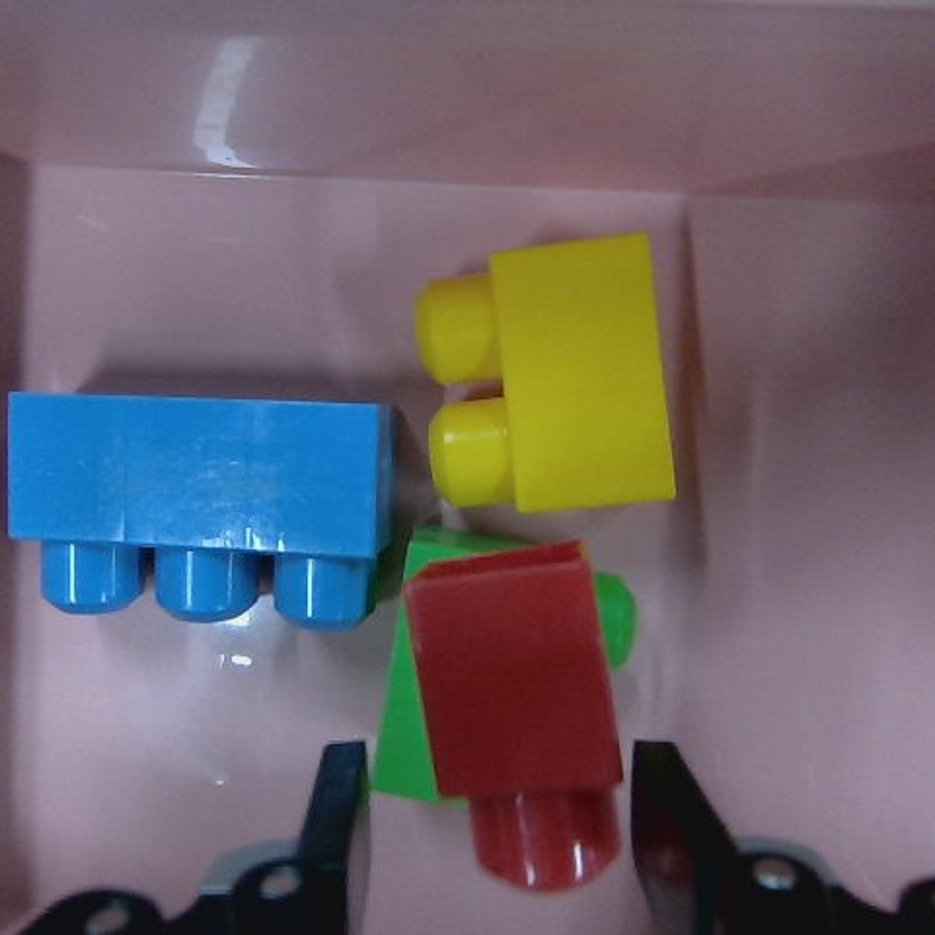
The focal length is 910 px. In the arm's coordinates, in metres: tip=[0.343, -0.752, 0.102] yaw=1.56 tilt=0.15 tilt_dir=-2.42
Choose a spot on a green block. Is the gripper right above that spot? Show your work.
Green block: pixel (404, 758)
Where the gripper would land: (499, 793)
Error right in the picture ≈ -0.026 m
Error up in the picture ≈ -0.013 m, after correcting for the viewing angle (in raw pixels, the point is above the landing spot)
Picture right, in the arm's axes = (cos(yaw), sin(yaw)) = (cos(1.56), sin(1.56)) = (0.011, 1.000)
Picture up, in the arm's axes = (-sin(yaw), cos(yaw)) = (-1.000, 0.011)
Move = error right · picture right + error up · picture up = -0.026 · (0.011, 1.000) + (-0.013) · (-1.000, 0.011) = (0.013, -0.026) m
Goal = tip + move = (0.343, -0.752) + (0.013, -0.026) = (0.356, -0.778) m
Distance to move = √(0.013² + (-0.026)²) = 0.029 m
Lined up (within 0.02 m)? 0.029 ≥ 0.02, so no
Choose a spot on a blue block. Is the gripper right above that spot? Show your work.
Blue block: pixel (215, 486)
Where the gripper would land: (499, 793)
Error right in the picture ≈ -0.071 m
Error up in the picture ≈ 0.054 m
Picture right, in the arm's axes = (cos(yaw), sin(yaw)) = (cos(1.56), sin(1.56)) = (0.011, 1.000)
Picture up, in the arm's axes = (-sin(yaw), cos(yaw)) = (-1.000, 0.011)
Move = error right · picture right + error up · picture up = -0.071 · (0.011, 1.000) + 0.054 · (-1.000, 0.011) = (-0.055, -0.070) m
Goal = tip + move = (0.343, -0.752) + (-0.055, -0.070) = (0.288, -0.822) m
Distance to move = √((-0.055)² + (-0.070)²) = 0.089 m
Lined up (within 0.02 m)? 0.089 ≥ 0.02, so no
